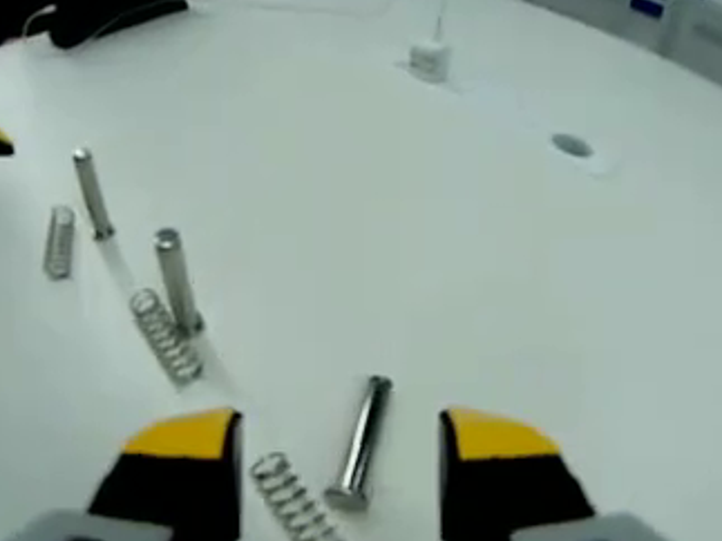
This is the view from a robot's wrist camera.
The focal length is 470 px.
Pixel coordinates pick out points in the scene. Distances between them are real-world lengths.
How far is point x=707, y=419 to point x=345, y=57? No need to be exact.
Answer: 484 millimeters
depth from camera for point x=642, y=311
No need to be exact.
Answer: 246 millimeters
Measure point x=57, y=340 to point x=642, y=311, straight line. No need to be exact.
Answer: 320 millimeters
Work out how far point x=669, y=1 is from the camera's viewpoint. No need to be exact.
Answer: 661 millimeters
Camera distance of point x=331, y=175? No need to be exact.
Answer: 318 millimeters
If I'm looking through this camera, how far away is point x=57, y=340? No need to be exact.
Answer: 197 millimeters
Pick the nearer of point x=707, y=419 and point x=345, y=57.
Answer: Point x=707, y=419
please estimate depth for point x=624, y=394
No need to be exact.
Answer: 205 millimeters
